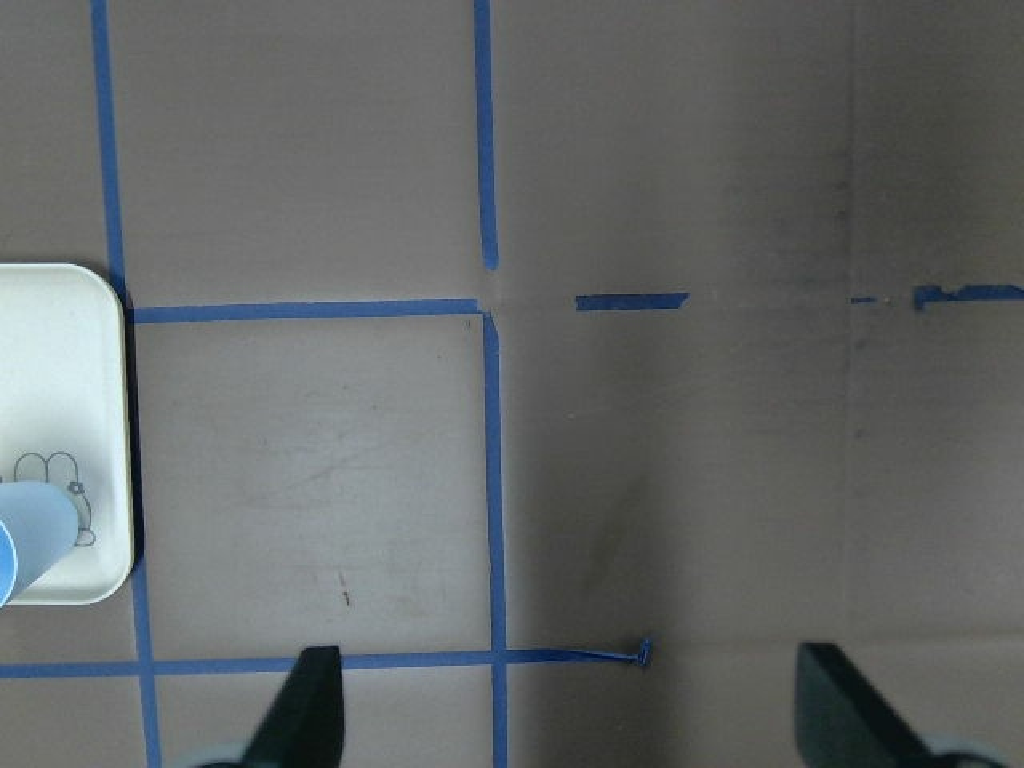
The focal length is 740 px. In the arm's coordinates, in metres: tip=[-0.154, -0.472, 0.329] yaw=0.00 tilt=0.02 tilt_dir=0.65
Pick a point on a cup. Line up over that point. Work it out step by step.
Cup: at (37, 512)
Spot straight below the gripper: (527, 426)
Error right in the picture ≈ -0.299 m
Error up in the picture ≈ -0.042 m
Picture right, in the arm's axes = (cos(yaw), sin(yaw)) = (cos(0.00), sin(0.00)) = (1.000, 0.000)
Picture up, in the arm's axes = (-sin(yaw), cos(yaw)) = (0.000, 1.000)
Move = error right · picture right + error up · picture up = -0.299 · (1.000, 0.000) + (-0.042) · (0.000, 1.000) = (-0.299, -0.042) m
Target = tip + move = (-0.154, -0.472) + (-0.299, -0.042) = (-0.453, -0.514) m
Distance to move = √((-0.299)² + (-0.042)²) = 0.302 m
Lined up before moving (within 0.02 m)? 0.302 ≥ 0.02, so no
